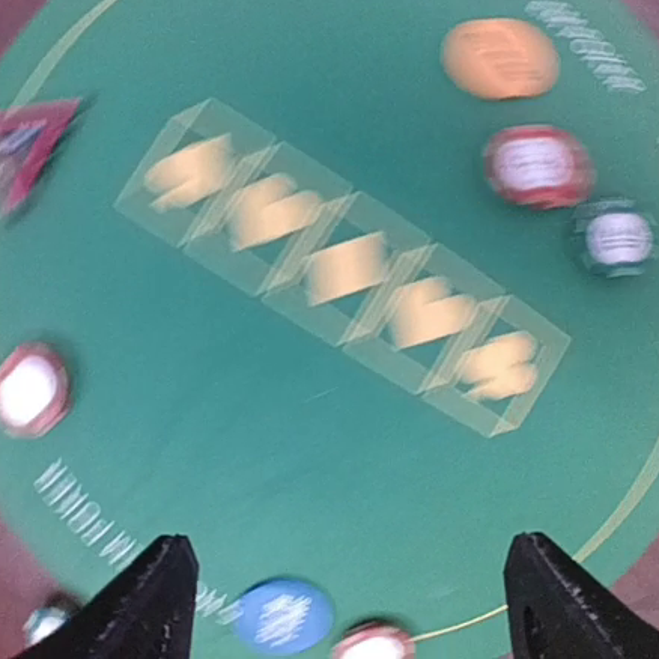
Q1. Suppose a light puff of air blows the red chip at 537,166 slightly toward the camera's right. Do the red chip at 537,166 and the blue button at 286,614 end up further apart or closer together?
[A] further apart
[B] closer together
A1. [A]

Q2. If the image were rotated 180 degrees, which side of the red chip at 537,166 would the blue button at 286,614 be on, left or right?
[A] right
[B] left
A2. [A]

